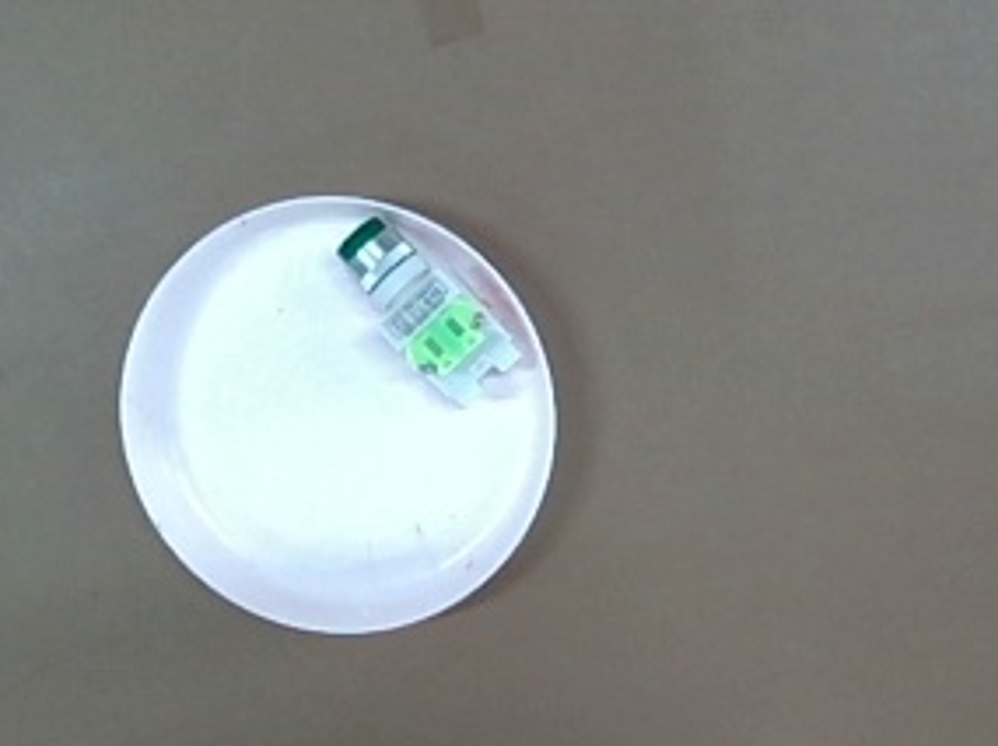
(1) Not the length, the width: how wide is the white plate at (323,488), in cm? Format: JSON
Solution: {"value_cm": 18.4}
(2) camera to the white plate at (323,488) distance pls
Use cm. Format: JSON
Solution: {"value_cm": 59.0}
